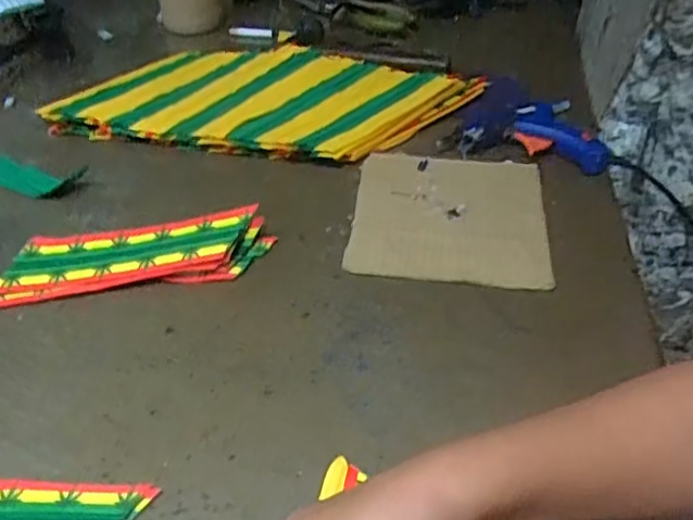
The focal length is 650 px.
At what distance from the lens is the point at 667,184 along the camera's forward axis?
0.601 metres

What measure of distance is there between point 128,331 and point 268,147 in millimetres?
229

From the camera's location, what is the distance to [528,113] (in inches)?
24.41

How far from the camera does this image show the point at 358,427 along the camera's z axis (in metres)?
0.397

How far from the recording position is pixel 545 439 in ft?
0.925

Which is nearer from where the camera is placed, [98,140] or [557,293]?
[557,293]

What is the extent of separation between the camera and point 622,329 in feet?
1.488

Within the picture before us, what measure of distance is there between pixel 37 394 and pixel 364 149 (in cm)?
34.3

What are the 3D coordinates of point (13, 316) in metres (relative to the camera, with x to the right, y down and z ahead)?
(-0.238, 0.040, 0.457)

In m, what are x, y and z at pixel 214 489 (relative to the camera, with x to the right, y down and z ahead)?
(-0.075, 0.129, 0.362)

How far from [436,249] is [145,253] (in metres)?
0.225

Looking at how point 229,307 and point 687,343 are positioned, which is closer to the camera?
point 229,307

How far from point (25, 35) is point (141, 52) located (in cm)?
15.3

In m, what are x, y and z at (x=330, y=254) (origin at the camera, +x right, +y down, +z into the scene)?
(-0.012, -0.004, 0.504)

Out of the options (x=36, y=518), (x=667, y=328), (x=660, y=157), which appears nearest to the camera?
(x=36, y=518)

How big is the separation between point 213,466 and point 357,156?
323 mm

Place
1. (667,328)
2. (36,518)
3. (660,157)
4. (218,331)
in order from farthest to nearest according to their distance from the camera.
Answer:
(667,328) > (660,157) > (218,331) > (36,518)

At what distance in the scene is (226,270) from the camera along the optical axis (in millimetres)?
487

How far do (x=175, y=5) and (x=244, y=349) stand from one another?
55.7cm

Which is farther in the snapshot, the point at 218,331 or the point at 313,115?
the point at 313,115

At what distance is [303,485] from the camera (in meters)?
0.365

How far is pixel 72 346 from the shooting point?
42.8 centimetres

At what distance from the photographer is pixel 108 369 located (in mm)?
418
